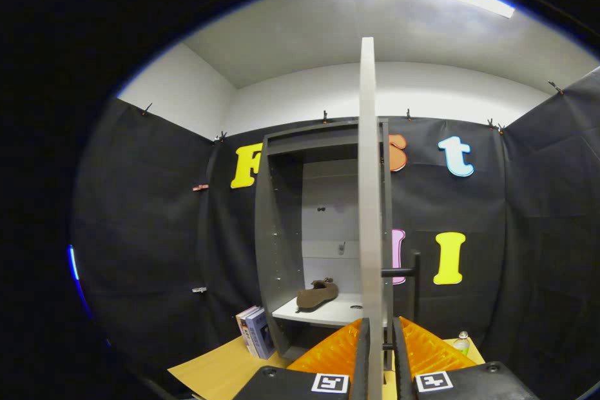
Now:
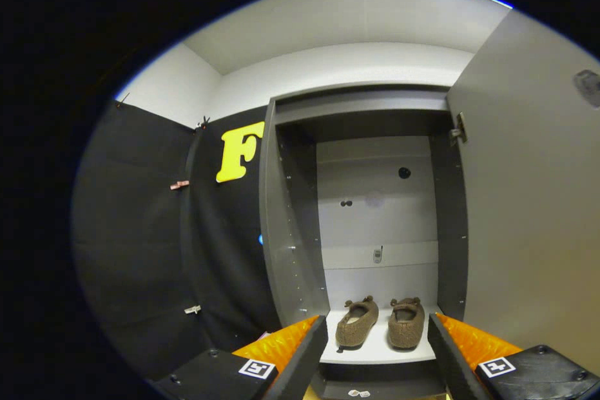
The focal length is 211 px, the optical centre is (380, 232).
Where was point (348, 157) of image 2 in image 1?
[326, 175]
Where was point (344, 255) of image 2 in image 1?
[317, 247]
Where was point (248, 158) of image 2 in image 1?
[256, 170]
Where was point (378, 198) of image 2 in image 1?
[344, 206]
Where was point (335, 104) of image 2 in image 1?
[304, 143]
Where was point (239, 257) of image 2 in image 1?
[243, 247]
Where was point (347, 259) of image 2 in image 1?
[319, 251]
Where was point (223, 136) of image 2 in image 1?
[237, 151]
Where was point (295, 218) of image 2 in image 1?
[280, 217]
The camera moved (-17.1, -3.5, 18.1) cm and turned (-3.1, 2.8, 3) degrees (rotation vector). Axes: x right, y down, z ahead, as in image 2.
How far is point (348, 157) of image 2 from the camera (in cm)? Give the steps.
Match in image 1: (326, 175)
Lens distortion: too large to triangulate
Estimated depth ≈ 56.9 cm
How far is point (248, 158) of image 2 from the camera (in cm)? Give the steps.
Match in image 1: (256, 170)
Lens distortion: too large to triangulate
Estimated depth ≈ 68.9 cm
